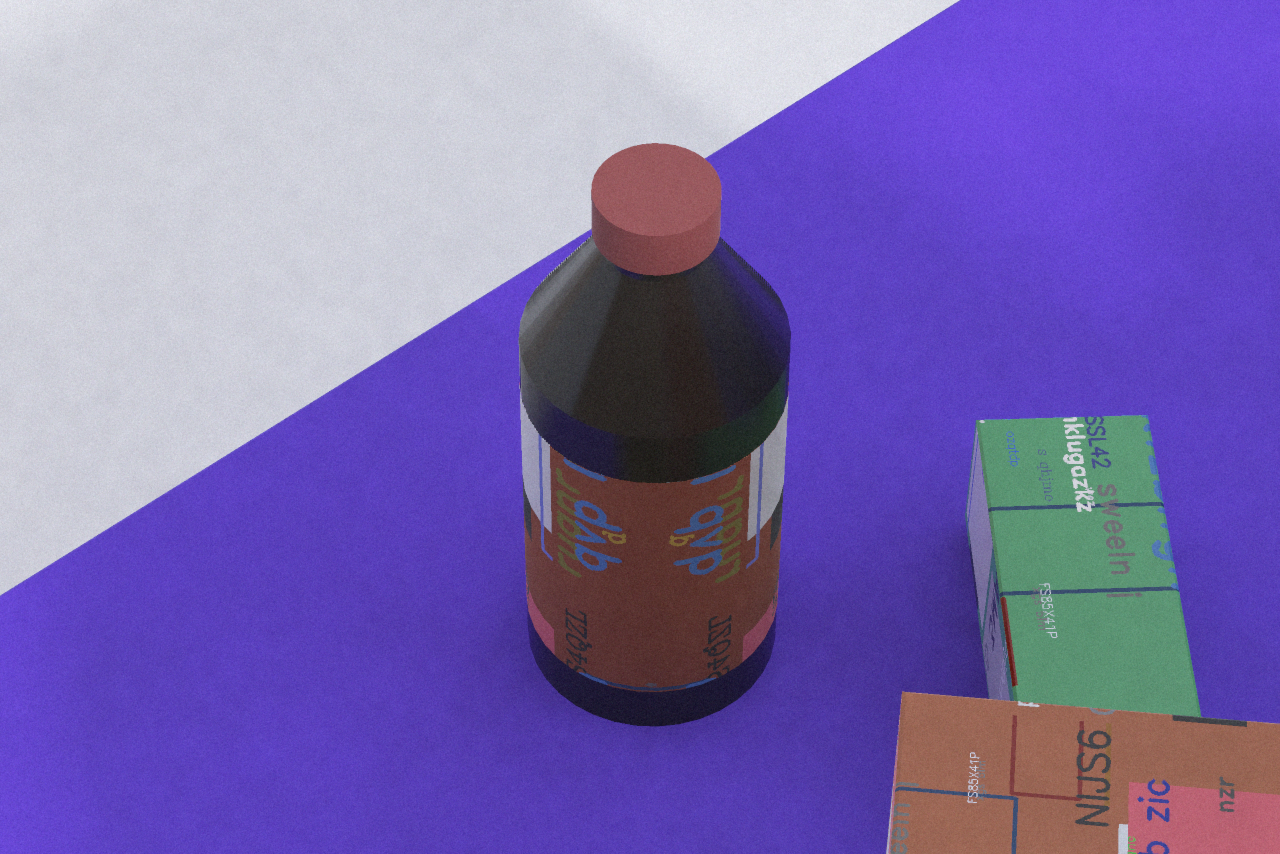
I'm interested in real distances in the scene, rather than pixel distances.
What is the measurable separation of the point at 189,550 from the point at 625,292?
18.9cm

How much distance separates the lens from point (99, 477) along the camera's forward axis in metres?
1.914

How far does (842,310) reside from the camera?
1027mm

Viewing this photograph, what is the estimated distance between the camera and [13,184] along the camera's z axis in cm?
205.7

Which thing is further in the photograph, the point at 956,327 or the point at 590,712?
the point at 956,327

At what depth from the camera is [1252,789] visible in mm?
685

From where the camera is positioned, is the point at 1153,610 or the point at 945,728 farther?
the point at 1153,610

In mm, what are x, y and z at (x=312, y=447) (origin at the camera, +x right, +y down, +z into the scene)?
(-90, 6, 992)

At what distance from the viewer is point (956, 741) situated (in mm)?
693

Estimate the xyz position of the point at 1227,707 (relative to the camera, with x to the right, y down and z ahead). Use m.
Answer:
(0.152, 0.073, 0.936)

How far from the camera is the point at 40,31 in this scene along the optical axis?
2.140 metres

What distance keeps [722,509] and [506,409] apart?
145 mm

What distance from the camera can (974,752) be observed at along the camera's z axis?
0.691m

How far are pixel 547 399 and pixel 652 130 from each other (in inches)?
49.06

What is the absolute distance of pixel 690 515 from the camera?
86.8 cm

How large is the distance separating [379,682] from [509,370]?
4.47 inches

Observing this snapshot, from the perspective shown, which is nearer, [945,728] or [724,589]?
[945,728]
